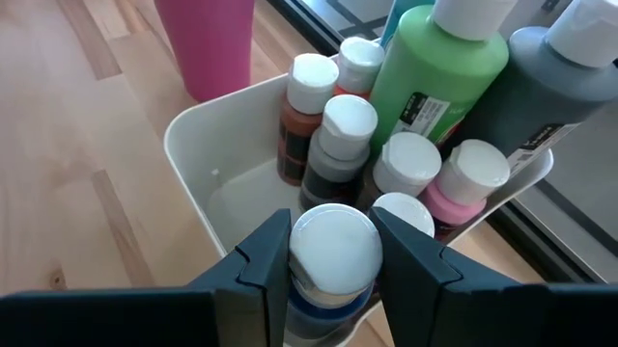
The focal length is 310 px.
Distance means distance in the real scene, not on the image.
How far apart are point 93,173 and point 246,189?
0.377 feet

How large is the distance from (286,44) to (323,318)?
1.000 feet

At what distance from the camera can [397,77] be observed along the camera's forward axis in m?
0.144

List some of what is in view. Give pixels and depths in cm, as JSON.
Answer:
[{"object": "white cap", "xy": [335, 253], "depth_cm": 8.7}]

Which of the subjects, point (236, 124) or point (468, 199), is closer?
point (468, 199)

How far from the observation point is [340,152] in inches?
6.25

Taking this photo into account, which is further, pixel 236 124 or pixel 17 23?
pixel 17 23

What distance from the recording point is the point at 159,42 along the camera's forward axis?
0.319 metres

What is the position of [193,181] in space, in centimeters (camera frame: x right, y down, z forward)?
(-7.1, 0.7, 19.7)

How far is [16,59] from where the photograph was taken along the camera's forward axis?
0.286 metres

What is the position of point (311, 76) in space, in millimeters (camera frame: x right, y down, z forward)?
(2, -50, 165)

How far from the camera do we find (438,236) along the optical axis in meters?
0.183

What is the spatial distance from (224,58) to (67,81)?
6.06 inches

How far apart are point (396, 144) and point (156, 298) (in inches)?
5.10

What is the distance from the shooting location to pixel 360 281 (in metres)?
0.084

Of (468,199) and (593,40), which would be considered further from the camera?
(468,199)

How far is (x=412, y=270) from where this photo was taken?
76 mm

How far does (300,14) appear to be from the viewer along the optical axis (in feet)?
1.133
